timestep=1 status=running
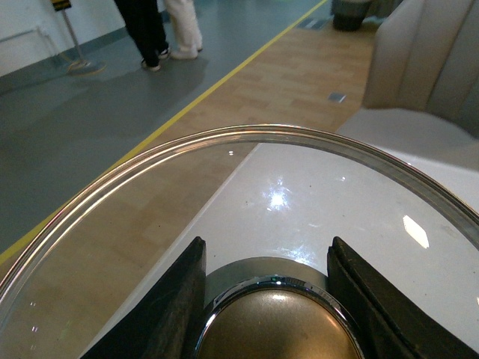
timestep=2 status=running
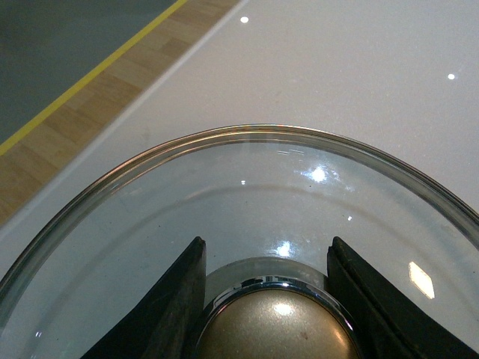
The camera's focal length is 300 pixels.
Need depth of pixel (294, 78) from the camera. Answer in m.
0.234
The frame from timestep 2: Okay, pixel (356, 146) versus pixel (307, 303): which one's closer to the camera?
pixel (307, 303)
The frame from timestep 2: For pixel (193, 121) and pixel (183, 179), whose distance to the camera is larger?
pixel (193, 121)
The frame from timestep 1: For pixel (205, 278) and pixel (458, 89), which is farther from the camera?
pixel (458, 89)
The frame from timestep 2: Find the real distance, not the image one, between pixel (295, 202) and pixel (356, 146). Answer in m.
0.044
